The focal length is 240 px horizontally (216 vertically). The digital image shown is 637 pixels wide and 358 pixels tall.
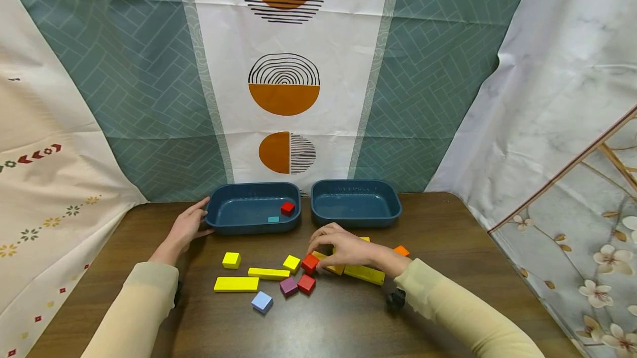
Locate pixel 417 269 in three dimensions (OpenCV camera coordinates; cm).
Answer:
(17.4, 17.5, 41.7)

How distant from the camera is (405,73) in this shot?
51.7 centimetres

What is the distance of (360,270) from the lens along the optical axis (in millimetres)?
546

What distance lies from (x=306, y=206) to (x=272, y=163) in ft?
0.582

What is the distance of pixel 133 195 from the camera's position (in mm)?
647

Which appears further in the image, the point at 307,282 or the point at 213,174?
the point at 213,174

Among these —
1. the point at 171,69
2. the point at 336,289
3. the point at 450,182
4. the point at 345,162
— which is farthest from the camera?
the point at 450,182

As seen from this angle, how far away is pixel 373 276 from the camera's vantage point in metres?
0.536

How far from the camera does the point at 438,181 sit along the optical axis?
0.754 metres

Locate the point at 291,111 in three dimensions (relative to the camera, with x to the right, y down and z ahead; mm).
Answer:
(-63, -177, 564)

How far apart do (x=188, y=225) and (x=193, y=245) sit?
0.333ft

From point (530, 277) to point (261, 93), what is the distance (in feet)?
2.500

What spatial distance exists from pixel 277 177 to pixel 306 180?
8.7 cm

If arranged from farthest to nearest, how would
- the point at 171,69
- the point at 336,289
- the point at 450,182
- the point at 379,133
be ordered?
1. the point at 450,182
2. the point at 379,133
3. the point at 336,289
4. the point at 171,69

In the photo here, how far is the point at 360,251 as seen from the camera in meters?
0.473

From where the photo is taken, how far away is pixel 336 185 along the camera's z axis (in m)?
0.735

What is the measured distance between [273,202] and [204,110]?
33.3cm

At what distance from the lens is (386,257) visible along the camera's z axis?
17.83 inches

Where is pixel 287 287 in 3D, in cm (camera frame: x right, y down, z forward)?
(-6.5, 25.1, 49.8)

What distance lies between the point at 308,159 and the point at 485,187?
495 millimetres

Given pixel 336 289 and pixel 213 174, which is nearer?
pixel 336 289

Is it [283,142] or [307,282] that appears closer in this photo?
[307,282]

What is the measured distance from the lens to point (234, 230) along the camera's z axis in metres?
0.624
